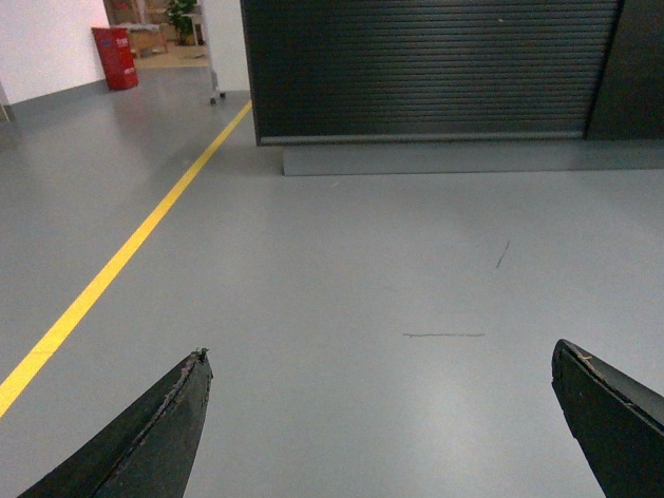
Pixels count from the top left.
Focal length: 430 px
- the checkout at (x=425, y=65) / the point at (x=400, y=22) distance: 0.17m
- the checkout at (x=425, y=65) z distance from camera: 1.55m
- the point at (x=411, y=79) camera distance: 1.57m
